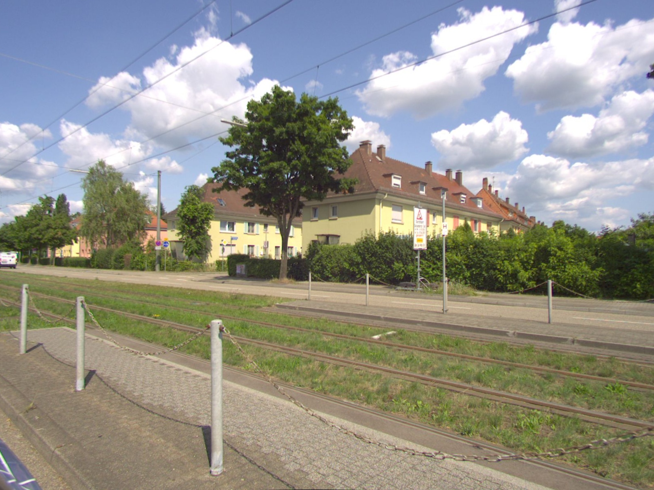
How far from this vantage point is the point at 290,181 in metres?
25.4

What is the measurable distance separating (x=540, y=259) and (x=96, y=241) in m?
61.1

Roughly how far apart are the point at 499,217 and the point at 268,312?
143 ft

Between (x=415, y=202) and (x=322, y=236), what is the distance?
824 centimetres

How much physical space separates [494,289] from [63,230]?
74964 mm

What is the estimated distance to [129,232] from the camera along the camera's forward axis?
5841 cm

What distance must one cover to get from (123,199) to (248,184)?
4229 cm

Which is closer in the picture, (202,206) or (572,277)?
(572,277)

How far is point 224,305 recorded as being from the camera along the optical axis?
13.6 metres

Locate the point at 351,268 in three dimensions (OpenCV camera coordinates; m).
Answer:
(1.54, 1.45, 25.50)

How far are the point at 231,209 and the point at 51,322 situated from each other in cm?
4113

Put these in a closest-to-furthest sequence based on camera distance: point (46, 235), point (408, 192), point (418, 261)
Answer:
point (418, 261) < point (408, 192) < point (46, 235)

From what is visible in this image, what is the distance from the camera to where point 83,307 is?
515 inches

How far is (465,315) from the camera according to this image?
12.0 metres

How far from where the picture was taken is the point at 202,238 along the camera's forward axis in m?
43.7

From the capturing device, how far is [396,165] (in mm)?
39936

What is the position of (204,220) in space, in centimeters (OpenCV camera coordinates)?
(-1306, -258, 4321)

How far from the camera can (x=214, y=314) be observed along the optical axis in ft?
38.3

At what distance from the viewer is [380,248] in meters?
24.1

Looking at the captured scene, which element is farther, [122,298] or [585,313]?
[122,298]

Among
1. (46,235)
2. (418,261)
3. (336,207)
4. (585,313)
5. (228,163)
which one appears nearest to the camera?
(585,313)

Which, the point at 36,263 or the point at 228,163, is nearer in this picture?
the point at 228,163

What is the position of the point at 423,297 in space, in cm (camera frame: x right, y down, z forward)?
(428, 228, 1829)
